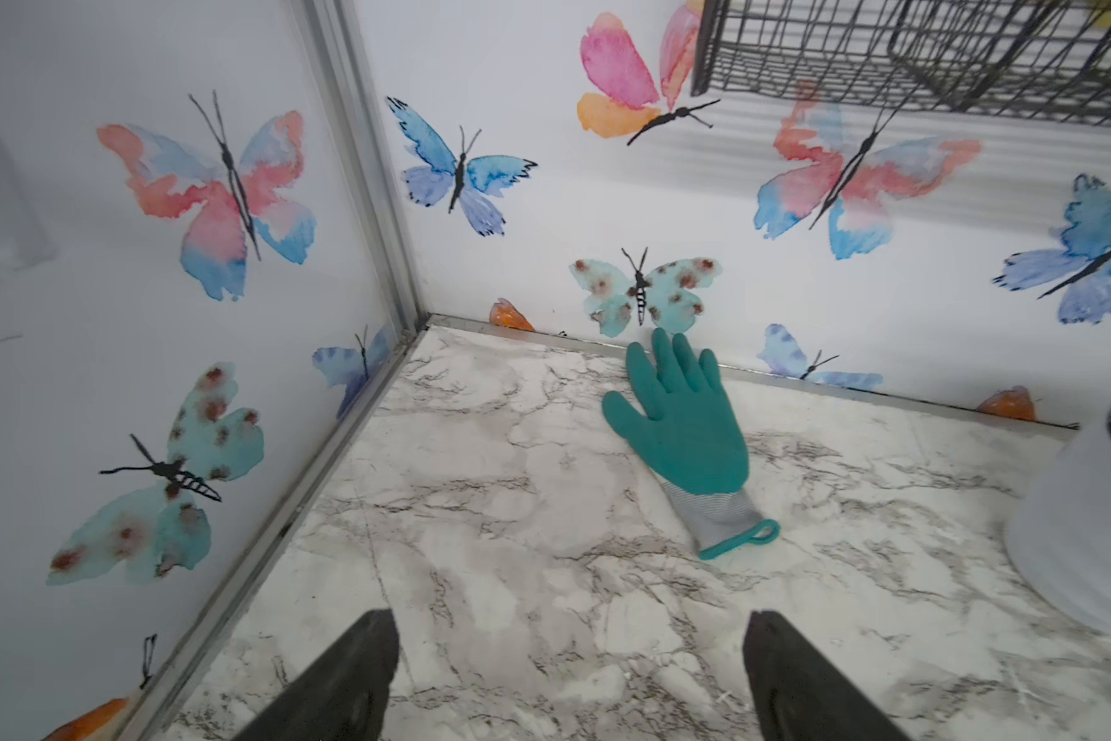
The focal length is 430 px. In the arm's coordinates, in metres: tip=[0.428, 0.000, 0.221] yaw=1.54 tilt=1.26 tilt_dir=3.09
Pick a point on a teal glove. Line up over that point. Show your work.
Teal glove: pixel (682, 433)
Where the gripper would land: below the picture
Offset right in the picture: about 0.114 m
Offset up in the picture: about 0.209 m
Picture right, in the arm's axes = (cos(yaw), sin(yaw)) = (cos(1.54), sin(1.54)) = (0.031, 1.000)
Picture up, in the arm's axes = (-sin(yaw), cos(yaw)) = (-1.000, 0.031)
Move = offset right * picture right + offset up * picture up = 0.114 * (0.031, 1.000) + 0.209 * (-1.000, 0.031) = (-0.205, 0.120) m
New position = tip + move = (0.428, 0.000) + (-0.205, 0.120) = (0.223, 0.120) m
Distance to move = sqrt((-0.205)^2 + 0.120^2) = 0.238 m
Lined up already (within 0.02 m)? 0.238 >= 0.02, so no
